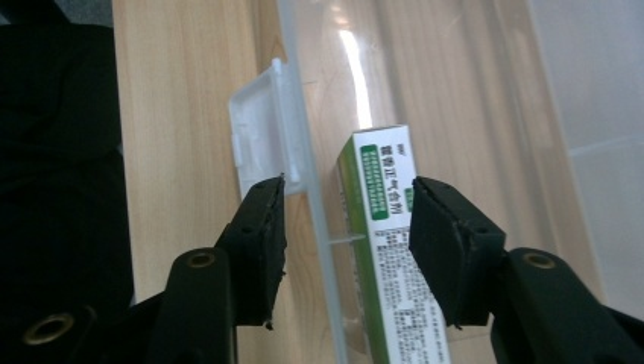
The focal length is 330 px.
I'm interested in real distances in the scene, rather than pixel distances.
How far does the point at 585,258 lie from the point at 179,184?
316mm

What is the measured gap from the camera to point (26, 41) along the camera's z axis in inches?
12.33

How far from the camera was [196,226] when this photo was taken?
245 mm

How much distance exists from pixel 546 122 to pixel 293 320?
0.25 meters

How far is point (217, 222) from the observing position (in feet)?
0.81

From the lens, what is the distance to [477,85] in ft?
0.88

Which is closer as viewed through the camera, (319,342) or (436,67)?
(319,342)

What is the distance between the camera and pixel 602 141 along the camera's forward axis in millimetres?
265

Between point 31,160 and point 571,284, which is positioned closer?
point 571,284

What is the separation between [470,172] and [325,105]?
0.12 metres

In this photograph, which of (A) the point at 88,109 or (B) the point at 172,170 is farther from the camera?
(A) the point at 88,109

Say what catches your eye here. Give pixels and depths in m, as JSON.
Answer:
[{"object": "box", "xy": [383, 251], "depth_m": 0.152}]

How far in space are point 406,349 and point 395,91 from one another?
190mm

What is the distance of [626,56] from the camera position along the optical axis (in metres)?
0.28

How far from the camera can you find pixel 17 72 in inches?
12.00

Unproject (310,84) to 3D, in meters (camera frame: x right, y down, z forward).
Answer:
(-0.008, -0.077, 0.262)

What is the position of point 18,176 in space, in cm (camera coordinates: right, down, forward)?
(-26.5, -0.4, 28.7)

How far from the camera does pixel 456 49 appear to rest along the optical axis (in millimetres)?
271
